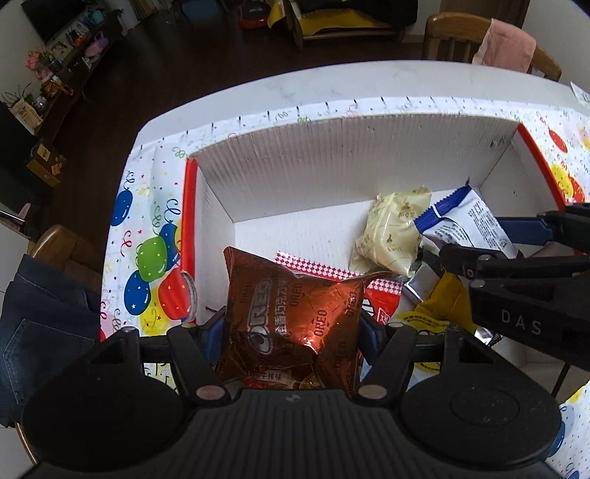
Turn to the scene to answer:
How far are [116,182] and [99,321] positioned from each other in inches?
49.50

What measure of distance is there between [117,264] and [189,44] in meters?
2.526

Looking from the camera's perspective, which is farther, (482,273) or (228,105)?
(228,105)

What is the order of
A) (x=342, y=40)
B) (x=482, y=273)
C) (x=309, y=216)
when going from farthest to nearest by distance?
(x=342, y=40) > (x=309, y=216) > (x=482, y=273)

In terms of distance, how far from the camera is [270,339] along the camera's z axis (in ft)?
0.358

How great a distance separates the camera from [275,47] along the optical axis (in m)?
1.597

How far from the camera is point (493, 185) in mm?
226

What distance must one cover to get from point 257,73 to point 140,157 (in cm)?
150.3

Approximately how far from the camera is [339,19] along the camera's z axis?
1297 mm

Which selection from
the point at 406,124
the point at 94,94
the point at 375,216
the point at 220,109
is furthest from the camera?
the point at 94,94

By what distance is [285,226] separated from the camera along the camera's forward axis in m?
0.266

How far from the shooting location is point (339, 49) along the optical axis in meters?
1.476

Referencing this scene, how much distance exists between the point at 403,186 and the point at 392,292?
4.25 inches

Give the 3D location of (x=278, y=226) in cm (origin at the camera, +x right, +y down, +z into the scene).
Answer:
(-1.4, -1.9, 26.7)

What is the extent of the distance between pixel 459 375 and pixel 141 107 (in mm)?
2129

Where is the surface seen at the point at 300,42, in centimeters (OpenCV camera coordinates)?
(5.5, -133.0, 145.3)

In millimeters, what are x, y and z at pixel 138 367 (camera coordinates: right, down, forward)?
(-44, 35, 65)

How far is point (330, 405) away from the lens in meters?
0.056

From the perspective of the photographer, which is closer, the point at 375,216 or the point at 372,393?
the point at 372,393

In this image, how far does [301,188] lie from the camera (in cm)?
23.6

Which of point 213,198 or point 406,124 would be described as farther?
point 213,198

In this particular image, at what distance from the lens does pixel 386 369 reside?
0.069m

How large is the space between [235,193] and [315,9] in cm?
169.2
